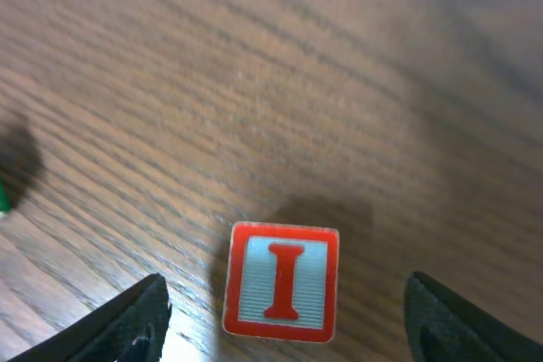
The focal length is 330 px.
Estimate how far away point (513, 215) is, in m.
0.118
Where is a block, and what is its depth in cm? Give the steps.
Position in the image: (283, 255)
Endpoints: (277, 338), (286, 225)
Apparent span = sqrt((286 - 277)**2 + (338 - 225)**2) = 113 px
Actual span ~ 3.0 cm
Depth = focal length * actual span / apparent span = 330 * 3.0 / 113 = 8.8 cm
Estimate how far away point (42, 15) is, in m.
0.147
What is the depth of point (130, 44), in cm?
14.1
